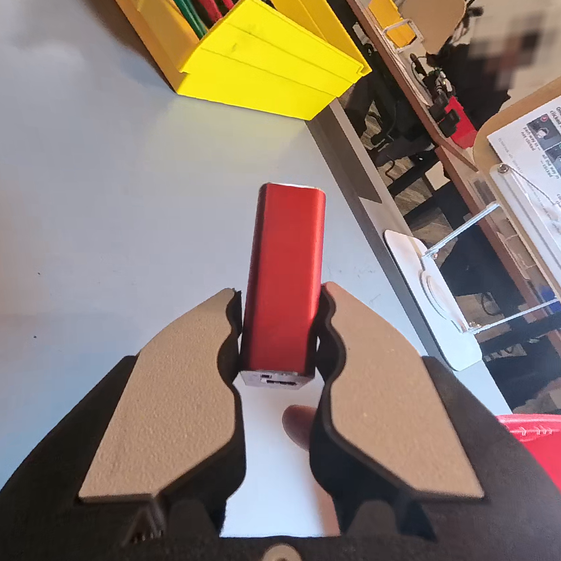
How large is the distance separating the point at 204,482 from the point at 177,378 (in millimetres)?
27

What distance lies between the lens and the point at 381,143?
2707 millimetres

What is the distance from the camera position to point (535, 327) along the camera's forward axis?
119.3cm

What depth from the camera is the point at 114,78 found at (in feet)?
0.979

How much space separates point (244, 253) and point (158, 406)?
0.223 m

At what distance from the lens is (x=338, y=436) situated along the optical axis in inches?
2.72

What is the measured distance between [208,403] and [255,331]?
34 millimetres

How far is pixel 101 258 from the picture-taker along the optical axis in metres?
0.205

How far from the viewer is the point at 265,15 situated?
309mm

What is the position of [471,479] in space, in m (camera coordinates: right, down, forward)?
(0.034, 0.036, 0.061)

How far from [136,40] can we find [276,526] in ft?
1.327

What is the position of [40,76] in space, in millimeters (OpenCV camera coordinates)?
(-154, -128, 246)

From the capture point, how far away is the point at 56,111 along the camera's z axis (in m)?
0.240

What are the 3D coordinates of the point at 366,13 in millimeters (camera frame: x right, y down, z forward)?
(447, -1361, 2010)

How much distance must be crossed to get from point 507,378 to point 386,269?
5.726ft

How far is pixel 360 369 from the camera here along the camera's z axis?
0.287 feet

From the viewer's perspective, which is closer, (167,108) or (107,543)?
(107,543)

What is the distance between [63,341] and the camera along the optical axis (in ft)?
0.552

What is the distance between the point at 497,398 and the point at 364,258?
1.043ft
